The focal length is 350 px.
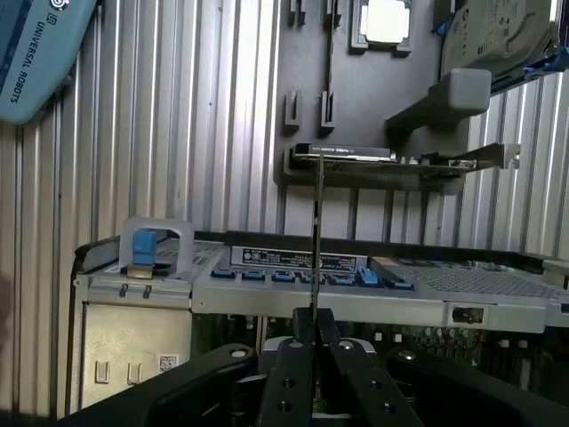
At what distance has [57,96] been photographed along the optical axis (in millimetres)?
363

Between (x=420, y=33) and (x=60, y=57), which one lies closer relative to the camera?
(x=60, y=57)

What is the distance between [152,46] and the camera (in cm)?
36.5

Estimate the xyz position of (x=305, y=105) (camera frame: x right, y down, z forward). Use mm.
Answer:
(23, -119, 369)

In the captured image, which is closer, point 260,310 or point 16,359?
point 260,310

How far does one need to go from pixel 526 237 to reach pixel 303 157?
285mm

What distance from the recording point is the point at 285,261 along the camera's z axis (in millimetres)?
368

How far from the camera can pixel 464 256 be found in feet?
1.23

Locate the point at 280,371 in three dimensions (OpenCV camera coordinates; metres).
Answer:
(-0.001, 0.041, 0.092)

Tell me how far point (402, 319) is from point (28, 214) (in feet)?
1.25

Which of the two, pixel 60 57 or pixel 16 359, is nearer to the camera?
pixel 60 57

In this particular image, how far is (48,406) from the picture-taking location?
1.252ft

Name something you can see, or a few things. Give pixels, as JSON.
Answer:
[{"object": "ram", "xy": [316, 240]}]

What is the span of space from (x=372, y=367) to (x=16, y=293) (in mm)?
421

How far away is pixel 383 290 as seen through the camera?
23.4cm

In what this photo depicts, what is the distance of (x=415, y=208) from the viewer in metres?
0.39

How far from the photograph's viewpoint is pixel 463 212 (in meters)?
0.39

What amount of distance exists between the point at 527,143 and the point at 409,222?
0.16 meters
